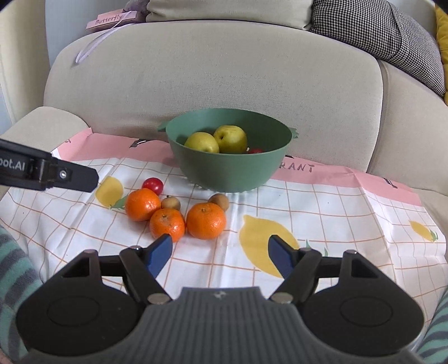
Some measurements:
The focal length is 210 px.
Operator: Would a 7.1 cm slot accommodate the green bowl at <230, 166> widthwise?
Robot: No.
Operator: How far is the checked cloth at <336, 223> to the green bowl at <230, 166>? A rough figure will do.
Robot: 18 cm.
Operator: Checking: how far is the checked cloth at <336, 223> from my camera right now? A rough figure will do.
Robot: 28 cm.
